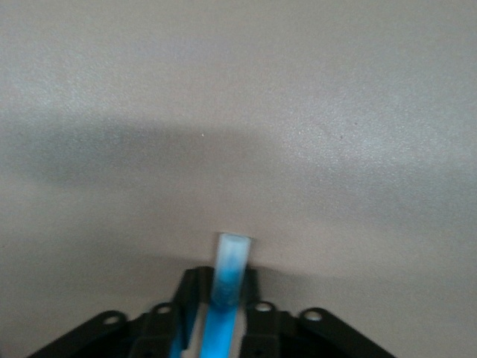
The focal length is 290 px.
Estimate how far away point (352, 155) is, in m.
0.150
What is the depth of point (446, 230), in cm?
15.5
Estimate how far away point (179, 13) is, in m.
0.142
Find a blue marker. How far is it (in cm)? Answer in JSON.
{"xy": [234, 246], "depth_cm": 14.9}
